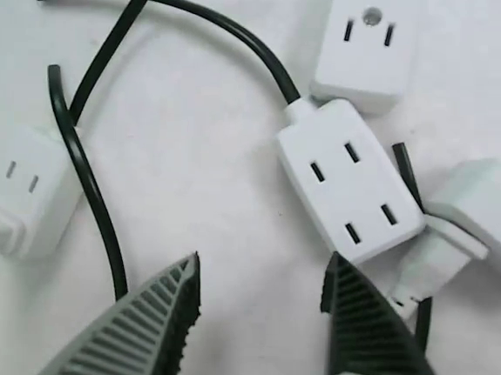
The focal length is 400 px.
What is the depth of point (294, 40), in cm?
16.7
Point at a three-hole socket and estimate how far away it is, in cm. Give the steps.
Pixel: (368, 43)
Edge pixels: (324, 32), (411, 54)
Size in pixels = √((411 - 324)² + (54 - 32)²) = 90 px
True size ≈ 2.9 cm
Distance from the camera = focal length × true size / size in pixels = 400 × 2.9 / 90 = 12.9 cm
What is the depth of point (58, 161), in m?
0.165
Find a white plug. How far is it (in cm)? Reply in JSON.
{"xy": [450, 238], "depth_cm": 12.1}
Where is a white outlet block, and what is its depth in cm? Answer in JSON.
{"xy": [348, 190], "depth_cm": 13.4}
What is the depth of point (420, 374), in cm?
8.0
